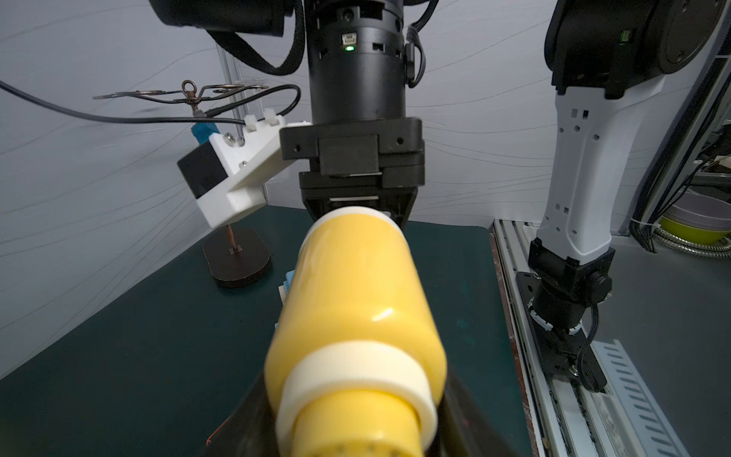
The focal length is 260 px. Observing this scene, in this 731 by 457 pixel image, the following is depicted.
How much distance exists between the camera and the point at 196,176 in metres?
0.138

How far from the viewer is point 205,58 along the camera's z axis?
65.0 centimetres

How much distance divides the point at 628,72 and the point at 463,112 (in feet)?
1.306

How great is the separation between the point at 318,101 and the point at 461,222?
65.3 cm

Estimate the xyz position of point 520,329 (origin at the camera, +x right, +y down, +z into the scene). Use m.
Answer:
(0.258, 0.165, 0.415)

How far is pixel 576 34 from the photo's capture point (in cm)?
23.0

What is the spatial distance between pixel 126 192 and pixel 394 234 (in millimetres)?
635

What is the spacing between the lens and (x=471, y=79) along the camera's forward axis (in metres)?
0.557

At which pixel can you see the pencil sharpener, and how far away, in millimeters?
(356, 308), 63 millimeters

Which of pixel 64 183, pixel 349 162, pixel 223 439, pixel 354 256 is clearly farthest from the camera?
pixel 64 183

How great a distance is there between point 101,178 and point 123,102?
0.471ft

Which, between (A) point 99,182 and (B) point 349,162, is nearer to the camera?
(B) point 349,162

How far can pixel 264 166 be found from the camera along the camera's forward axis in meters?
0.135

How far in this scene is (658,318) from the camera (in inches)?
15.92

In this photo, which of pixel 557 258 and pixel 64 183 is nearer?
pixel 557 258

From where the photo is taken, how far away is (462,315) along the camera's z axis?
429 mm

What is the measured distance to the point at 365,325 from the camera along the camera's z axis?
0.199 ft

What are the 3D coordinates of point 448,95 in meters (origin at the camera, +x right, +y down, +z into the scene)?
(0.198, -0.267, 0.583)
